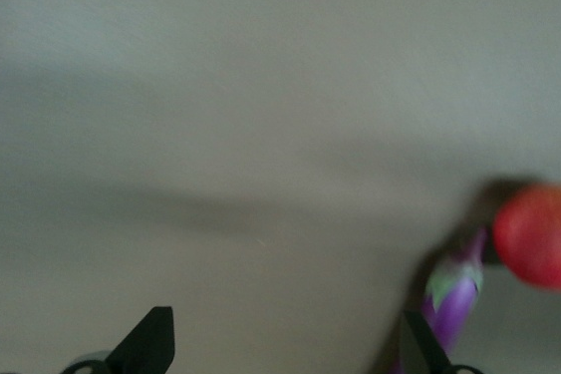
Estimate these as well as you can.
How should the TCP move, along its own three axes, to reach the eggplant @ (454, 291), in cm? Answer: 11.9 right / 3.0 down / 12.8 forward
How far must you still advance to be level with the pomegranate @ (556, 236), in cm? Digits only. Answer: 10.5
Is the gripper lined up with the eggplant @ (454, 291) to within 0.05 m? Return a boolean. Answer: False
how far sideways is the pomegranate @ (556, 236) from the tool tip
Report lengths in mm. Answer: 181 right
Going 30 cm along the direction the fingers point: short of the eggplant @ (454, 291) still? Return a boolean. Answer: False
